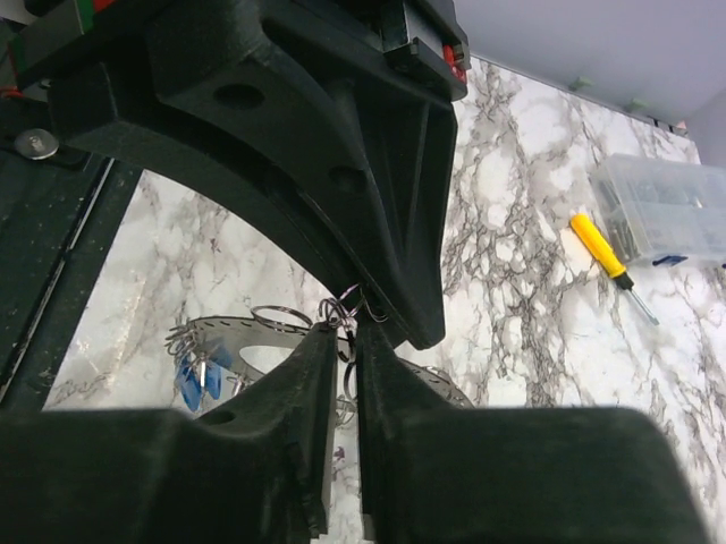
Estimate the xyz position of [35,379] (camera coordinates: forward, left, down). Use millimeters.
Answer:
(303, 229, 72)

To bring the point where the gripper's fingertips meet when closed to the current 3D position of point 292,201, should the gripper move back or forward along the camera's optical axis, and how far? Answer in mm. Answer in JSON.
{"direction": "back", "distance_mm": 35}

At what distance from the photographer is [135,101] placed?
0.080 meters

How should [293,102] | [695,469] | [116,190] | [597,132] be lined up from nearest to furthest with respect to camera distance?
[293,102]
[116,190]
[695,469]
[597,132]

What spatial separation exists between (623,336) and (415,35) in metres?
0.473

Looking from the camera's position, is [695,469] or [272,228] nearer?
[272,228]

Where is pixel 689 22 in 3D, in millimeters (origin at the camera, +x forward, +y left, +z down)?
(584, -429, -337)

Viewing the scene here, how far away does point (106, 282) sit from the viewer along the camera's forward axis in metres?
0.342

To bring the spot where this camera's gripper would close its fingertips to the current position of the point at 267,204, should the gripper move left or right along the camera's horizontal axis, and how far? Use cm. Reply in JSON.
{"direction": "left", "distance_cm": 1.9}

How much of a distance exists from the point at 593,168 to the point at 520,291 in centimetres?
24.1

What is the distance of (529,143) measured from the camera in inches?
21.98

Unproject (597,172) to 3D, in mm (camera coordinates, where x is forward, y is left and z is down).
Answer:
(552, -289, -128)

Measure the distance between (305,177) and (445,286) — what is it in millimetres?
347

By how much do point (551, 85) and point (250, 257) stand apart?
50.5 centimetres

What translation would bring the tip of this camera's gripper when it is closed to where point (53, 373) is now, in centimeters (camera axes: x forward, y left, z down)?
(15.9, 21.4, 4.9)

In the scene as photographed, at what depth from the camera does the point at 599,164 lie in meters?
0.585

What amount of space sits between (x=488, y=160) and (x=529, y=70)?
9.87 inches

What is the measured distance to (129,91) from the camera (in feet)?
0.260

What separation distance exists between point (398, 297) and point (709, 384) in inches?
20.67

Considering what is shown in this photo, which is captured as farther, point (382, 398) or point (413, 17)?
point (413, 17)

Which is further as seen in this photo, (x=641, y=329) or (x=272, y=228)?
(x=641, y=329)

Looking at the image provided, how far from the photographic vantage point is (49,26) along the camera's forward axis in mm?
79

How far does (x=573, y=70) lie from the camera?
0.662 m

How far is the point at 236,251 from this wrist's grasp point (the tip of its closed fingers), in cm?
26.1

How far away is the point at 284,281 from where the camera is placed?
386 millimetres

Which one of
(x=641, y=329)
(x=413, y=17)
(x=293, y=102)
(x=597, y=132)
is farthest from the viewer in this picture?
(x=597, y=132)

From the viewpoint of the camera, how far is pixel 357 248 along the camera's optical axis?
121 mm
